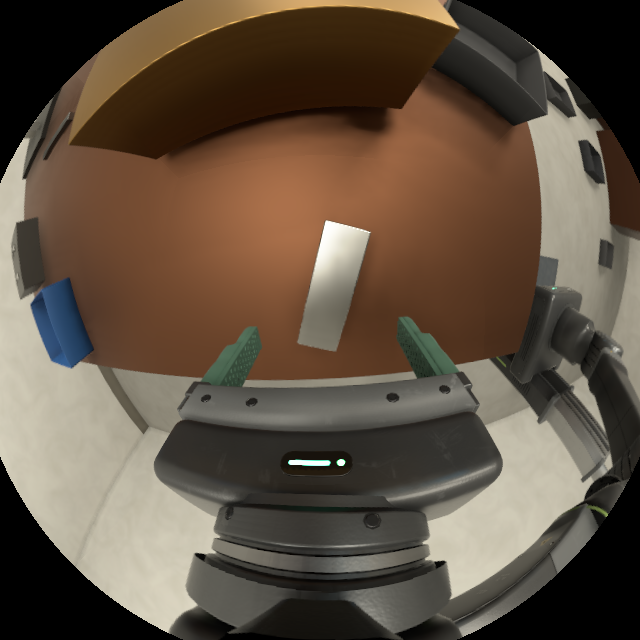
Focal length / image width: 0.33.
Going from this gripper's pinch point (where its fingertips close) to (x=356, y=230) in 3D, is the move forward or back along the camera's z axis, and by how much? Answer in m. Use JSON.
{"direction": "forward", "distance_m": 0.037}

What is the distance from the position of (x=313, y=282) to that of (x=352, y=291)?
44 millimetres

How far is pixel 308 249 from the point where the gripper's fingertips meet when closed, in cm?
14.0

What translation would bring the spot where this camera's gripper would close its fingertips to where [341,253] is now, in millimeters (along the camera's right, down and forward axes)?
(17, -80, 48)

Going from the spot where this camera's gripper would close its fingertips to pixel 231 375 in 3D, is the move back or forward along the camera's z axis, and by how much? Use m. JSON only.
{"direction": "back", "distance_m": 0.050}

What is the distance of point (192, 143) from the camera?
0.189 metres

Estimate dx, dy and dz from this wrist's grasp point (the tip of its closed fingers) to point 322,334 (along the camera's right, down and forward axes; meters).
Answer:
(-0.003, 0.007, 0.089)

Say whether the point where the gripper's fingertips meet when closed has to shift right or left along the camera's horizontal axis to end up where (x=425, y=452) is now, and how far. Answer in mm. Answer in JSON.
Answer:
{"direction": "right", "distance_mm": 22}

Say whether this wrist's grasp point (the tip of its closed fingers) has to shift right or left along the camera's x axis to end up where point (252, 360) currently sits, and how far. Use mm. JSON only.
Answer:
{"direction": "left", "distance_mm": 56}

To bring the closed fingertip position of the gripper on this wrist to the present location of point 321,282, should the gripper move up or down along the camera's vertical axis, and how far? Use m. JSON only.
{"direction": "up", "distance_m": 0.051}

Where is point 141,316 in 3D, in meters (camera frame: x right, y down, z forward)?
(-0.355, -0.007, 0.311)

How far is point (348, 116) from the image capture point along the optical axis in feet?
0.584

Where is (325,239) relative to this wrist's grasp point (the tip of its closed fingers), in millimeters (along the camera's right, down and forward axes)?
(0, -93, 43)

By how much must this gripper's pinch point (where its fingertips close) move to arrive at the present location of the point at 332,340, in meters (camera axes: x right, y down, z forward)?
(0.009, 0.015, 0.091)

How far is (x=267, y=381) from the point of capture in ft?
5.072

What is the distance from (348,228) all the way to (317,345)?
0.467 ft

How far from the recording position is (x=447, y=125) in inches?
6.50

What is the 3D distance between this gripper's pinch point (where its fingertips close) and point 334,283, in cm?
8.0

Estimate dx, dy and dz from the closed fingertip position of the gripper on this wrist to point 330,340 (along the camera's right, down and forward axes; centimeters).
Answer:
(0.7, 1.5, 9.2)

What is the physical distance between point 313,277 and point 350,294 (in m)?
0.045
